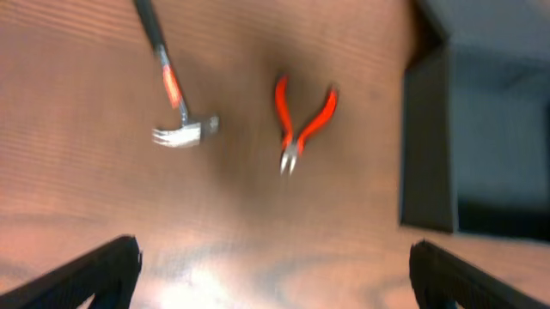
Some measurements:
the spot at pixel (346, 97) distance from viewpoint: 32.4 cm.
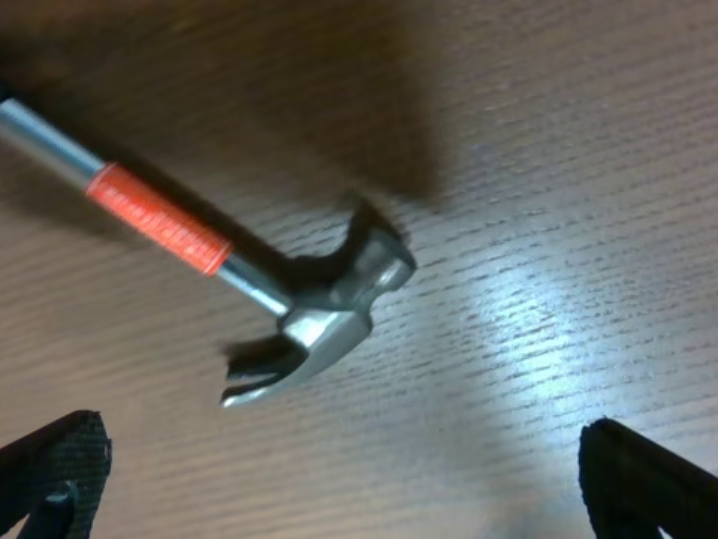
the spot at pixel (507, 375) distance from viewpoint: 15.5 cm.
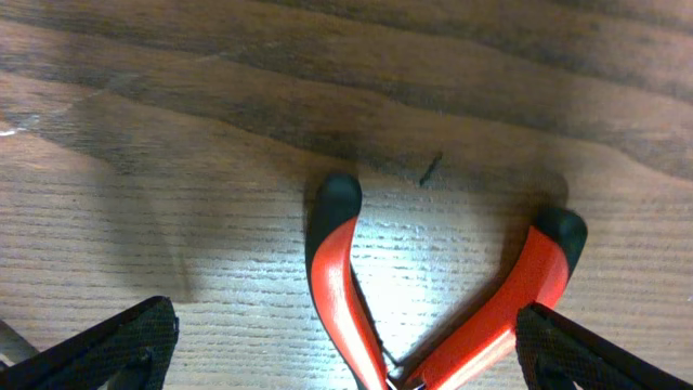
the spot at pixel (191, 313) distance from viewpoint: 10.6 cm.
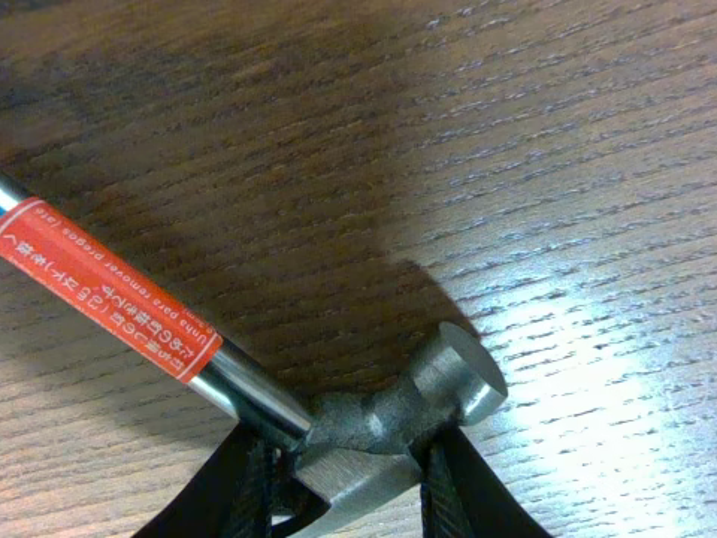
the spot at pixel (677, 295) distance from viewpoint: 8.6 cm.
